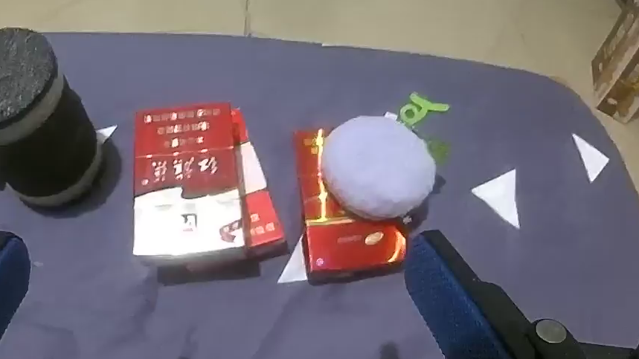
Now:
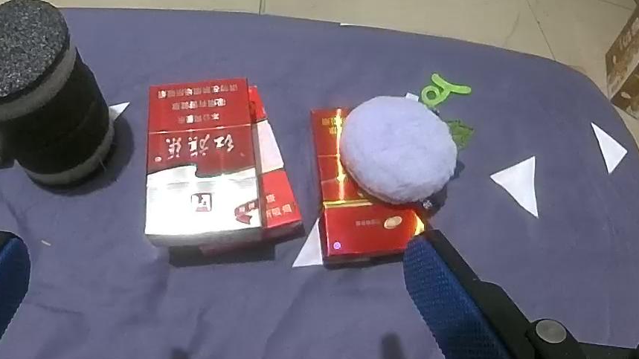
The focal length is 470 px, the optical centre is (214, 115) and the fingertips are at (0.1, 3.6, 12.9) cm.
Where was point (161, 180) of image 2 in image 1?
[148, 202]
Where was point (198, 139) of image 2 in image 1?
[183, 162]
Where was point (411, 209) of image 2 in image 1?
[392, 225]
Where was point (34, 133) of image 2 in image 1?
[25, 158]
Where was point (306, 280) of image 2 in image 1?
[291, 296]
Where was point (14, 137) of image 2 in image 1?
[5, 162]
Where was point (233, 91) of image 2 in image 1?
[216, 115]
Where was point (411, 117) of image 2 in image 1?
[389, 136]
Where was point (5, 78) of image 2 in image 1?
out of view
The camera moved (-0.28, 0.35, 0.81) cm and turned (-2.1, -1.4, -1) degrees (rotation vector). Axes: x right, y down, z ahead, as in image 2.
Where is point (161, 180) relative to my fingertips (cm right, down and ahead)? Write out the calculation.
Match in image 1: (148, 202)
Lens distortion: small
With the camera's turn undone = (148, 202) rotated by (2.1, 1.4, 1) degrees = (159, 183)
Disparity in y = 183 − 180 = 3 px, too small to triangulate
Depth by eye ≈ 22.3 cm
Right of the camera = (x − centre x) × depth ÷ focal length = (161 − 214) × 22.3 ÷ 470 = -2.5 cm
Down from the camera = (y − centre y) × depth ÷ focal length = (180 − 115) × 22.3 ÷ 470 = 3.1 cm
Offset = (right, down, depth) − fingertips = (-2.5, 3.1, 22.3) − (0.1, 3.6, 12.9) = (-2.6, -0.5, 9.4) cm
Would the fingertips close on that exact spot? no
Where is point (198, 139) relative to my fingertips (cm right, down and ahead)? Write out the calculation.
Match in image 1: (183, 162)
Lens distortion: small
With the camera's turn undone = (183, 162) rotated by (2.1, 1.4, 1) degrees = (194, 144)
Disparity in y = 144 − 139 = 5 px, too small to triangulate
Depth by eye ≈ 23.3 cm
Right of the camera = (x − centre x) × depth ÷ focal length = (198 − 214) × 23.3 ÷ 470 = -0.8 cm
Down from the camera = (y − centre y) × depth ÷ focal length = (139 − 115) × 23.3 ÷ 470 = 1.2 cm
Offset = (right, down, depth) − fingertips = (-0.8, 1.2, 23.3) − (0.1, 3.6, 12.9) = (-0.9, -2.4, 10.4) cm
Would the fingertips close on that exact spot? no
